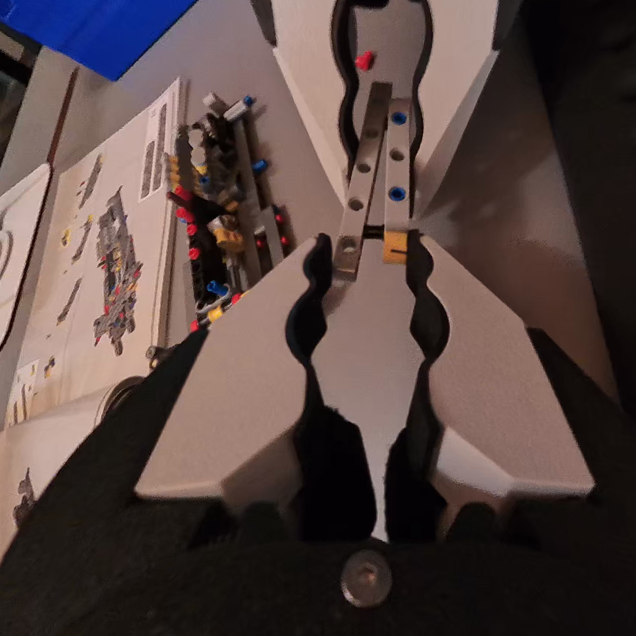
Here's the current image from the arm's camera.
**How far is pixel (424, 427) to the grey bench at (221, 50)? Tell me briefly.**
About 36.4 centimetres.

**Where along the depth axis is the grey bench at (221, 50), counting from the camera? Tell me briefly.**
It's about 33.6 centimetres away.

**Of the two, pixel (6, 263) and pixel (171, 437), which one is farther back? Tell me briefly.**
Looks like pixel (6, 263).

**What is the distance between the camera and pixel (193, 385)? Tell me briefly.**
Estimated at 8.6 centimetres.

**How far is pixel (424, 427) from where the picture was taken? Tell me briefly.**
Maybe 7.8 centimetres.

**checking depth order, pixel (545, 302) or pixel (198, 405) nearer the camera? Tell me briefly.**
I'd say pixel (198, 405).

